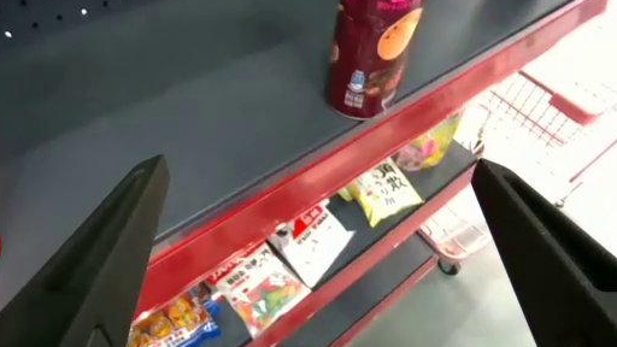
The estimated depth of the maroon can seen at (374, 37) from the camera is 0.314 m.
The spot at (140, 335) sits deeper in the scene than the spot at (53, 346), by 0.522 m.
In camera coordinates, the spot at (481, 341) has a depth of 1.255 m.
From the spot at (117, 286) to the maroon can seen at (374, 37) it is 0.280 m.
